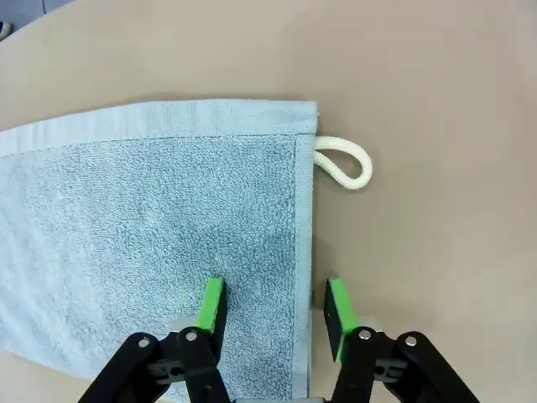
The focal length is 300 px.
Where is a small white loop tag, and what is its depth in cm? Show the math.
Position in the image: (323, 142)
Edges: (316, 137), (368, 180)
Size in pixels = sqrt((368 - 316)^2 + (180 - 137)^2) = 67 px
Real size: about 3.1 cm
Distance = focal length * real size / size in pixels = 300 * 3.1 / 67 = 13.9 cm
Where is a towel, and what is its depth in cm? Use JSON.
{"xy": [131, 203], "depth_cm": 14.9}
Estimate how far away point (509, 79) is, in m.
0.114
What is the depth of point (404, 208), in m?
0.138
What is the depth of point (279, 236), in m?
0.140
